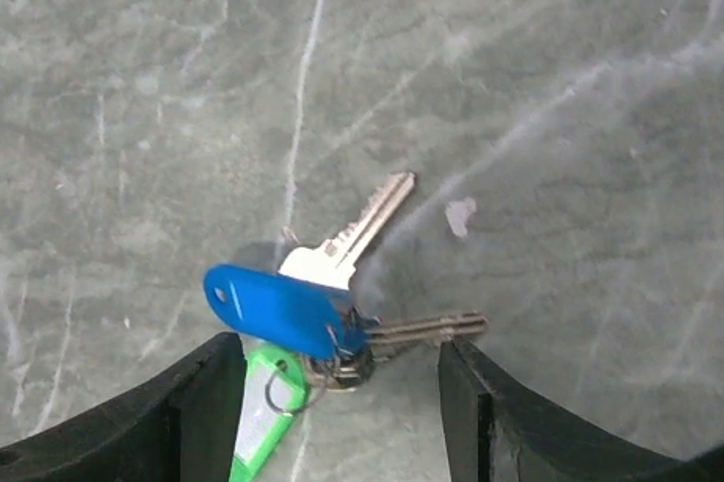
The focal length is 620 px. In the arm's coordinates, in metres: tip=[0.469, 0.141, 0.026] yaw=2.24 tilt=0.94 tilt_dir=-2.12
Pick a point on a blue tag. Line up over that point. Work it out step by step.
Blue tag: pixel (275, 305)
Where the gripper would land: (375, 335)
Error right in the picture ~ -0.023 m
Error up in the picture ~ 0.008 m
Picture right, in the arm's axes = (cos(yaw), sin(yaw)) = (cos(2.24), sin(2.24)) = (-0.620, 0.784)
Picture up, in the arm's axes = (-sin(yaw), cos(yaw)) = (-0.784, -0.620)
Move = error right * picture right + error up * picture up = -0.023 * (-0.620, 0.784) + 0.008 * (-0.784, -0.620) = (0.008, -0.023) m
New position = tip + move = (0.469, 0.141) + (0.008, -0.023) = (0.477, 0.118) m
Distance to move = sqrt(0.008**2 + (-0.023)**2) = 0.024 m
Lined up already (within 0.02 m)? 0.024 >= 0.02, so no
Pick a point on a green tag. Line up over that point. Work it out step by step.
Green tag: pixel (262, 426)
Where the gripper would land: (375, 335)
Error right in the picture ~ -0.037 m
Error up in the picture ~ -0.028 m
Picture right, in the arm's axes = (cos(yaw), sin(yaw)) = (cos(2.24), sin(2.24)) = (-0.620, 0.784)
Picture up, in the arm's axes = (-sin(yaw), cos(yaw)) = (-0.784, -0.620)
Move = error right * picture right + error up * picture up = -0.037 * (-0.620, 0.784) + (-0.028) * (-0.784, -0.620) = (0.045, -0.012) m
New position = tip + move = (0.469, 0.141) + (0.045, -0.012) = (0.514, 0.129) m
Distance to move = sqrt(0.045**2 + (-0.012)**2) = 0.047 m
Lined up already (within 0.02 m)? 0.047 >= 0.02, so no
